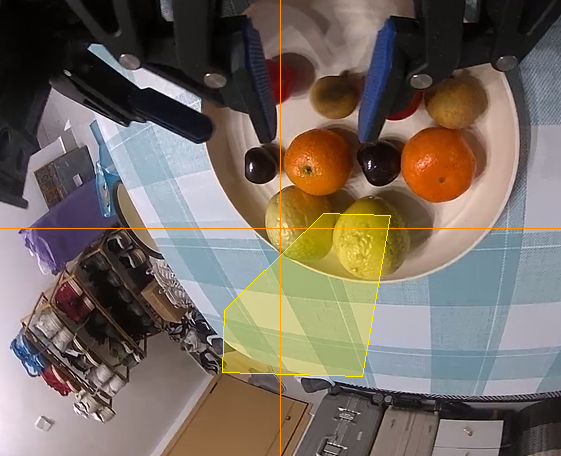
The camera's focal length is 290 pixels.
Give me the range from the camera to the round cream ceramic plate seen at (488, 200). Depth: 0.142 metres.
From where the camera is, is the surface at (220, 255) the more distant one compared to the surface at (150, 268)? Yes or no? No
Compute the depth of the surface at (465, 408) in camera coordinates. The depth is 1.184 metres.
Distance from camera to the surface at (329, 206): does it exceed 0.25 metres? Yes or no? No
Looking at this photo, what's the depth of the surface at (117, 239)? I'd say 1.565 metres.
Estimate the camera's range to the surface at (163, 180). About 0.310 metres from the camera.
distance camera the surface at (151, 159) Its depth is about 0.302 metres.
